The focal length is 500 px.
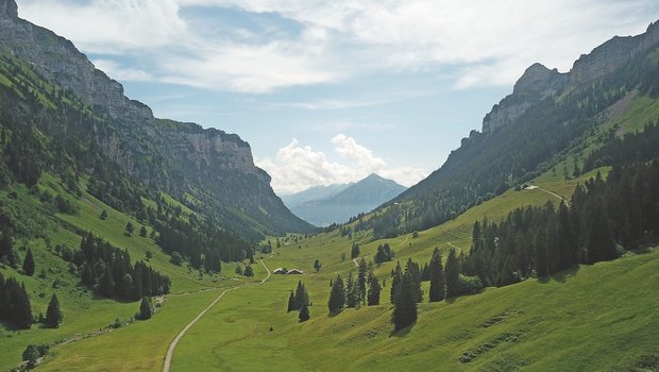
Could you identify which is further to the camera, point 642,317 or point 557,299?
point 557,299

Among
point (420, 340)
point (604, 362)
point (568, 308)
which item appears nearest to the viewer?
point (604, 362)

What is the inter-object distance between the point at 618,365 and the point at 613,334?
19.4 ft

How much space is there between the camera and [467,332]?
7425 cm

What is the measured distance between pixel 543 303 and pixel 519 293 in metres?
7.53

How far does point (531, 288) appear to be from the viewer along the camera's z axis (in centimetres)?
7769

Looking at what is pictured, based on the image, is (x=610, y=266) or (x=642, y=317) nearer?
(x=642, y=317)

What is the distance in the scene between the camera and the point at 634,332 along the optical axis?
52.8 metres

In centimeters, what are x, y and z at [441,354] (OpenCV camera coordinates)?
(1576, 2368, 7081)

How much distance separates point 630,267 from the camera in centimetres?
6906

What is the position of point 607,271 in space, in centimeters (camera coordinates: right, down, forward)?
(3924, 1208, 7112)

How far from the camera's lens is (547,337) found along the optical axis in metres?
60.8

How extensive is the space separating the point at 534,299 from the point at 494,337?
10.3 meters

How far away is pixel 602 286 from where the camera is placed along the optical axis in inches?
2655

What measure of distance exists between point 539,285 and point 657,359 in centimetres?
3043

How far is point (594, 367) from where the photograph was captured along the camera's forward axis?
5075 centimetres

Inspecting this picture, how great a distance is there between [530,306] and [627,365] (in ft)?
75.1

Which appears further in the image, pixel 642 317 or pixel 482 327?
pixel 482 327

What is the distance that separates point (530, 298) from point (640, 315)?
1941 centimetres

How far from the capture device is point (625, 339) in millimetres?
52438

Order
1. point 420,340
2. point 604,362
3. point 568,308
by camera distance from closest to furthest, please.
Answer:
point 604,362
point 568,308
point 420,340

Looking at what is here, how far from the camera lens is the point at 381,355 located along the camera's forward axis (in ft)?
260

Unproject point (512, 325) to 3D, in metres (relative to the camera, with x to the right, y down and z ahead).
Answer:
(24.91, 18.99, 68.44)
